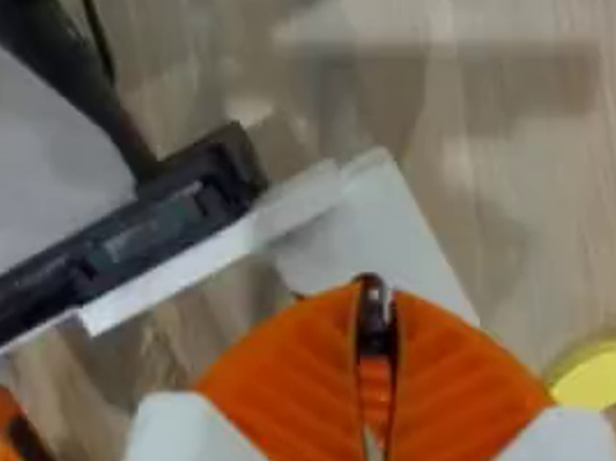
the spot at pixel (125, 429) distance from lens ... 42cm
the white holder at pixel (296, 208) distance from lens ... 21cm
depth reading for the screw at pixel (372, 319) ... 18cm
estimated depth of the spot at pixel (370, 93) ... 39cm
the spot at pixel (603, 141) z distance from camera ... 39cm
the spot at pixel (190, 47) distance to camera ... 39cm
